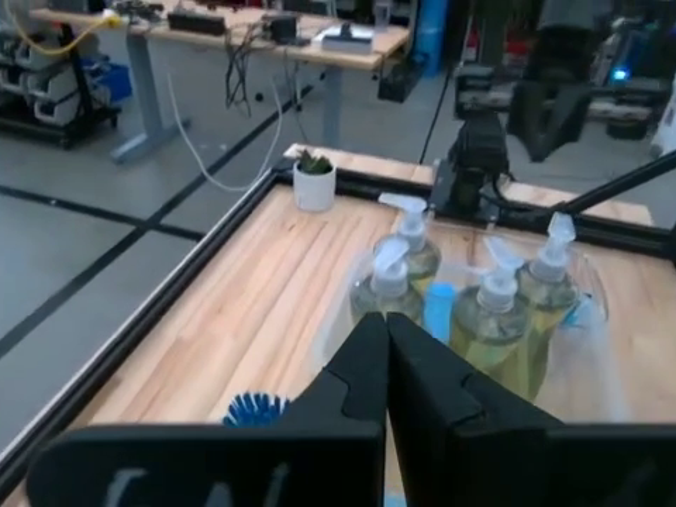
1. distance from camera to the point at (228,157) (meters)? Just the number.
2.892
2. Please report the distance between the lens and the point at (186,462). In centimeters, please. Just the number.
3.4
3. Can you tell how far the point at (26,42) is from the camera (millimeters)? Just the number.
2559
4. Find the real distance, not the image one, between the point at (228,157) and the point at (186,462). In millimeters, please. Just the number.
3002
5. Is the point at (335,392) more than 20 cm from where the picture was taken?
no
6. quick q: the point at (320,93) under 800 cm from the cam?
yes
